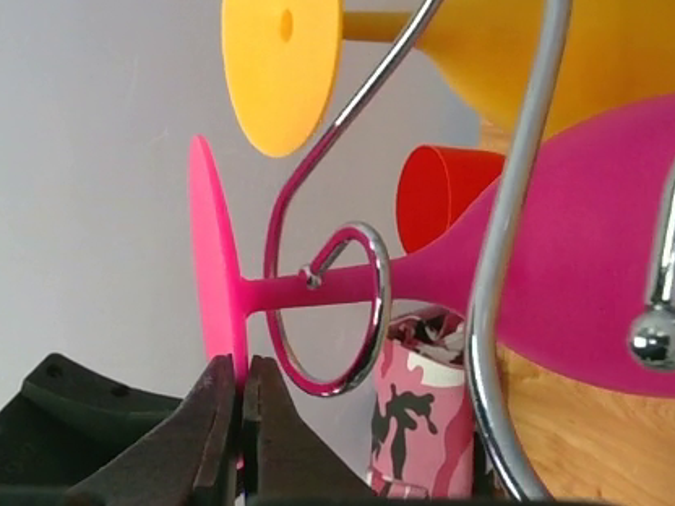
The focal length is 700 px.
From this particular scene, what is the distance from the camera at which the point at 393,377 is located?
718 mm

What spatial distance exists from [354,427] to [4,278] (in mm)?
408

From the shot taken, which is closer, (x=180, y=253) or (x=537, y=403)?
(x=537, y=403)

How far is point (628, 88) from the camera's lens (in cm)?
22.9

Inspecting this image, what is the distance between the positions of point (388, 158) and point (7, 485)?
0.584 meters

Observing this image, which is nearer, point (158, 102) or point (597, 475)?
point (597, 475)

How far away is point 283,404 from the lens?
0.113m

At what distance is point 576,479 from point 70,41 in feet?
1.964

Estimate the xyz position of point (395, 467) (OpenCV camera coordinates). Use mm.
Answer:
(58, 223, 720)

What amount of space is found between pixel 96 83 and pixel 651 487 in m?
0.584

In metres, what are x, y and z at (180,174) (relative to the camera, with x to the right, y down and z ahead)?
(-0.159, -0.079, 0.698)

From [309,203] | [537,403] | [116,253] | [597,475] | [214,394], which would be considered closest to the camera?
[214,394]

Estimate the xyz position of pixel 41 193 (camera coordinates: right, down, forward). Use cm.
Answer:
(-28.6, -5.7, 65.2)

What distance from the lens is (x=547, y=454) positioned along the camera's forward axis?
613mm

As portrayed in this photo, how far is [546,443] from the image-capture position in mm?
614

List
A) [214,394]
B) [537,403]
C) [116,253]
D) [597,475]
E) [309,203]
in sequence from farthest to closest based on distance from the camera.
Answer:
[309,203] > [116,253] > [537,403] > [597,475] > [214,394]

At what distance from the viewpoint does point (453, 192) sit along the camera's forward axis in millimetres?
472

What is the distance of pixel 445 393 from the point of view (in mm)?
667

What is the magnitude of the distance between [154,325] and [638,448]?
447mm

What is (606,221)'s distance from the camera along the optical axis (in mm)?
155

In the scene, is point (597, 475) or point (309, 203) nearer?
point (597, 475)

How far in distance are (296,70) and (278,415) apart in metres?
0.118

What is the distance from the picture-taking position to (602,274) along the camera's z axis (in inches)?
6.12
